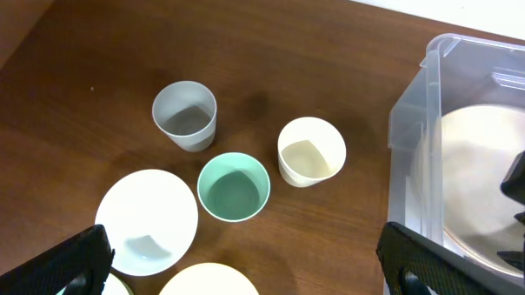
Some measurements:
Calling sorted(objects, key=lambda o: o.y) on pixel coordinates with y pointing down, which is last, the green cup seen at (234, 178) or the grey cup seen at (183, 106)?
The green cup
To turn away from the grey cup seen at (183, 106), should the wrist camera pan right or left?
Right
